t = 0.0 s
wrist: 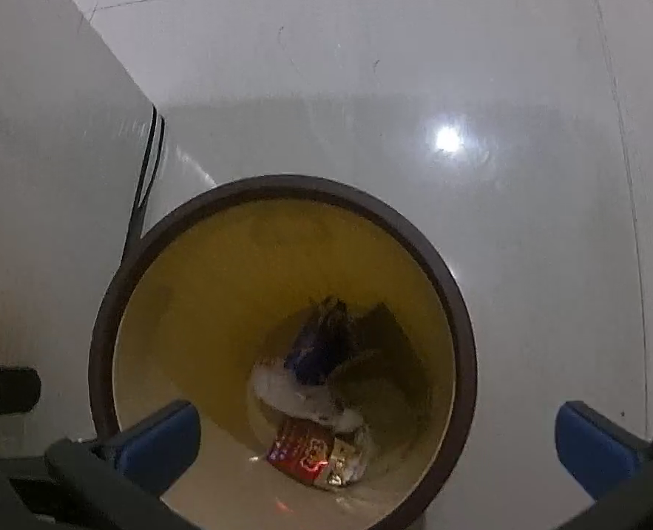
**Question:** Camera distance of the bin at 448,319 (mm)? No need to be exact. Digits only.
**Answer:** 327

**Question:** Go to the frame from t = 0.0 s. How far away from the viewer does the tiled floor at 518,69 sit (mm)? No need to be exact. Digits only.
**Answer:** 652

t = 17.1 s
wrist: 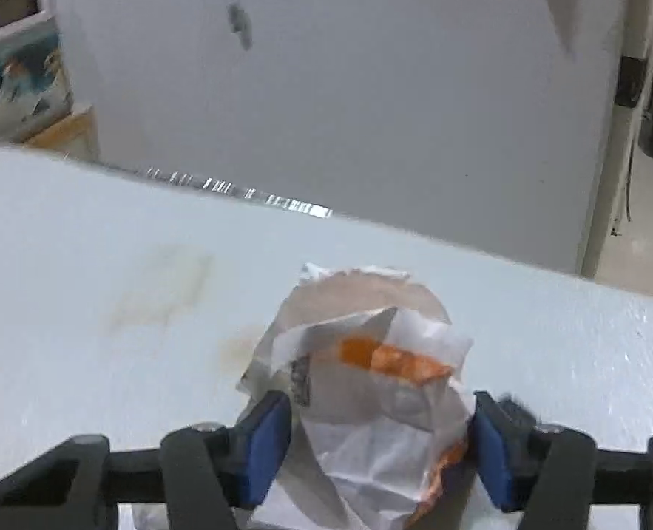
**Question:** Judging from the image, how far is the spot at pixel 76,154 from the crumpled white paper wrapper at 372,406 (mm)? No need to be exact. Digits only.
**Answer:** 1292

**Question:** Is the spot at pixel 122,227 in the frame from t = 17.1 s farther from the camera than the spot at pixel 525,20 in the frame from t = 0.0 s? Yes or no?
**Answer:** no

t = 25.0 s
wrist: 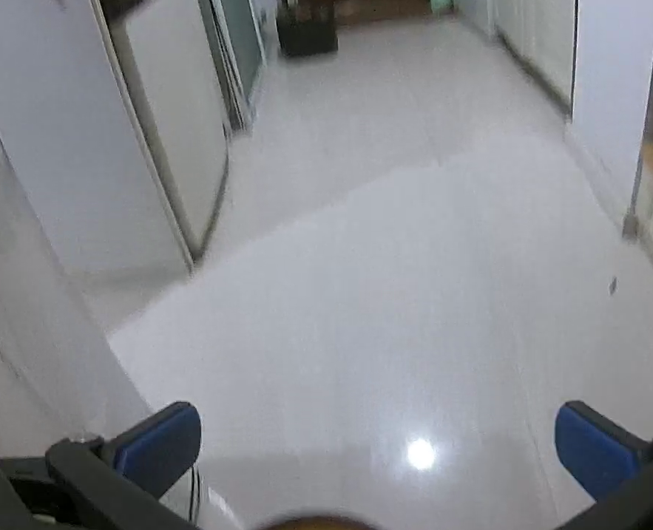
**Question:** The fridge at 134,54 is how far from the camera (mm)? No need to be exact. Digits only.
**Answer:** 1051

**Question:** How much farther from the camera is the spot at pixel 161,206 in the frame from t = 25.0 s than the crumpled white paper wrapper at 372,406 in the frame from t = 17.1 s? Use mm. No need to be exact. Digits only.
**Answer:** 1116

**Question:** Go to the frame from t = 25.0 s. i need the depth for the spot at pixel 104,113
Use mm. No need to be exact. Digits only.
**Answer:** 1074

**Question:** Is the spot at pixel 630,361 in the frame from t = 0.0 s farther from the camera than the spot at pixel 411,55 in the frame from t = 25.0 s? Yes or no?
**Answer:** no

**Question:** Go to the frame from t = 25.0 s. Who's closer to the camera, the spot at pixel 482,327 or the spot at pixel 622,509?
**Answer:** spot at pixel 622,509

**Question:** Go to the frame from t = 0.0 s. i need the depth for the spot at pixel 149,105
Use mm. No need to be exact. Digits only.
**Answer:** 670

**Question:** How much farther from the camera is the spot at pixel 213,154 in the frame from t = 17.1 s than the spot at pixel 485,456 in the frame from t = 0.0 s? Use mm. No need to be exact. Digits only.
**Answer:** 533

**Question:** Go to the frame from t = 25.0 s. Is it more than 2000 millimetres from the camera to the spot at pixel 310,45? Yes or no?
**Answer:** yes

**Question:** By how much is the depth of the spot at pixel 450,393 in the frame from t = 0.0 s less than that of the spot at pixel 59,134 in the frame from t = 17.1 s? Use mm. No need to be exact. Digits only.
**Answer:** 817

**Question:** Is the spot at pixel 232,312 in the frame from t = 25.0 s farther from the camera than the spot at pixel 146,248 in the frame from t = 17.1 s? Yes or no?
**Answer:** yes

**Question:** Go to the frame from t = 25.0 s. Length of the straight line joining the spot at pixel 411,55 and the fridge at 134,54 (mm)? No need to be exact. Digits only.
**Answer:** 1511

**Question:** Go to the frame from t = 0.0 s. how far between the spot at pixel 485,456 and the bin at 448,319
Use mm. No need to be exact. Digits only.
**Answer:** 284

